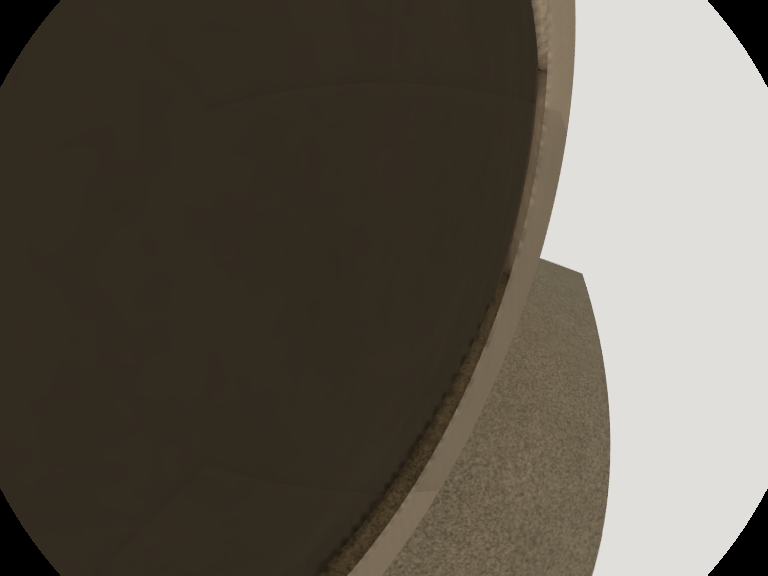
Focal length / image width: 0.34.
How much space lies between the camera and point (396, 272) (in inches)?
9.55

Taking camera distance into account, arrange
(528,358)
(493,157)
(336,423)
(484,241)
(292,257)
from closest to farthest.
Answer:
(292,257)
(336,423)
(493,157)
(484,241)
(528,358)

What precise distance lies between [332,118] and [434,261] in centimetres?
24.6

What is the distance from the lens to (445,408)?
1.47 meters

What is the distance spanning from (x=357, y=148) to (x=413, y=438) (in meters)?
1.04

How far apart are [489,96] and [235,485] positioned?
1.954 feet

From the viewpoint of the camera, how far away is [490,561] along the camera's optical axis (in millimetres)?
648

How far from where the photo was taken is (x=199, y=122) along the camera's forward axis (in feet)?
0.20

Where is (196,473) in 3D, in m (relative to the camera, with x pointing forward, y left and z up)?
(0.096, 0.109, -0.108)

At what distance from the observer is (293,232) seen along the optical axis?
0.398 ft

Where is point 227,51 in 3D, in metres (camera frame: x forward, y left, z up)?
(0.054, 0.056, 0.085)

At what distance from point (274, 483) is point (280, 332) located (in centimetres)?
15.6

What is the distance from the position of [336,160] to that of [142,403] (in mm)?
151

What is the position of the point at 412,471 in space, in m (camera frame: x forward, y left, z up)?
(1.114, -0.147, -0.949)

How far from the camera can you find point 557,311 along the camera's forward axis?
2431 millimetres

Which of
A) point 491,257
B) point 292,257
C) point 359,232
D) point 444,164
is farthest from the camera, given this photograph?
point 491,257

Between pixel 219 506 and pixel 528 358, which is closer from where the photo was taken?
pixel 219 506

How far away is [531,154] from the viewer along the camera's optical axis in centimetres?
234.7

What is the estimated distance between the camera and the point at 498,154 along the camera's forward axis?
53.9cm

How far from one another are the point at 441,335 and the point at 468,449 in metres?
1.09

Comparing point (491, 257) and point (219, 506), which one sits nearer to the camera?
point (219, 506)

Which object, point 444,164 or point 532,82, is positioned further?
point 532,82

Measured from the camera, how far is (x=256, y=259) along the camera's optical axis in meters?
0.11
